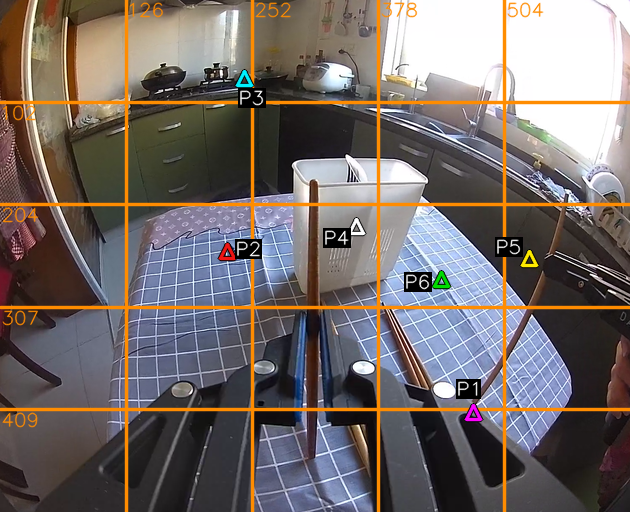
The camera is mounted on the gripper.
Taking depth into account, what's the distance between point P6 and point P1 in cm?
36.1 centimetres
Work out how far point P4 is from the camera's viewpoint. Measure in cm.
27.5 centimetres
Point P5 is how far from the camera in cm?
66.1 centimetres
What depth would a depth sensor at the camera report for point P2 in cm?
38.7 centimetres
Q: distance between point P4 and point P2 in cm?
21.3 centimetres
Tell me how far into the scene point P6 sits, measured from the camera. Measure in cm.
37.5 centimetres
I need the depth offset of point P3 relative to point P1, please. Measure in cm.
148.8 centimetres
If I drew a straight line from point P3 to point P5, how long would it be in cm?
201.8 centimetres
